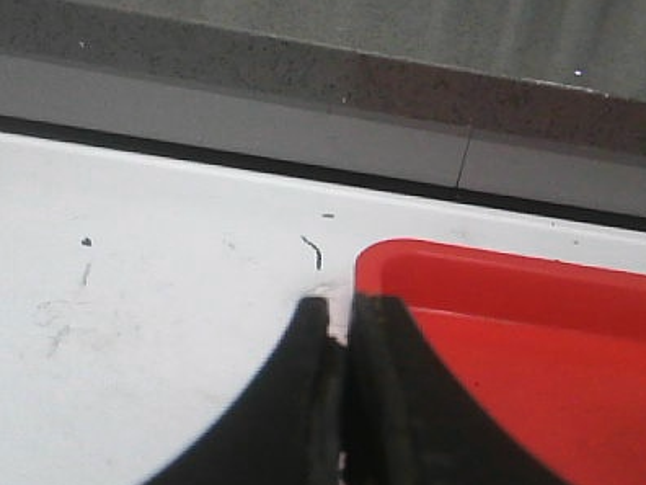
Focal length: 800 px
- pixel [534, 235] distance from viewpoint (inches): 21
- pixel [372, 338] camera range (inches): 4
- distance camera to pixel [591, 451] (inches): 14
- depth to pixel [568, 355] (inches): 17
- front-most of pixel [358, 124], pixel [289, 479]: pixel [289, 479]
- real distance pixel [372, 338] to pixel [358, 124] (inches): 17
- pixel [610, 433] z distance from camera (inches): 15
